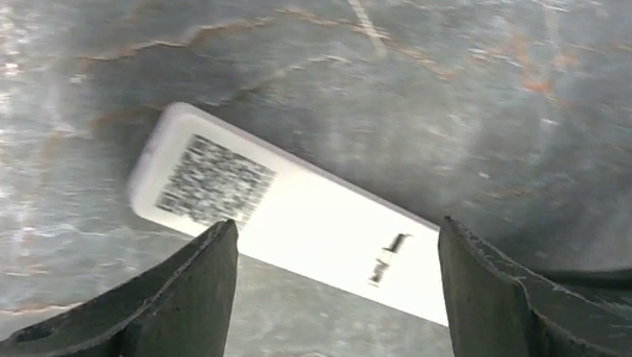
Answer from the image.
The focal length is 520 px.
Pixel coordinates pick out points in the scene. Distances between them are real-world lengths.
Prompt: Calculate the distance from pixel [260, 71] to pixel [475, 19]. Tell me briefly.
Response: 88 mm

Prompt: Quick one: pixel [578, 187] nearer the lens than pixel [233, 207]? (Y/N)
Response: N

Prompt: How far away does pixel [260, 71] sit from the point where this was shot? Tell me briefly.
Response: Somewhere near 177 mm.

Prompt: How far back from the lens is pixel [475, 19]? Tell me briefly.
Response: Somewhere near 198 mm.

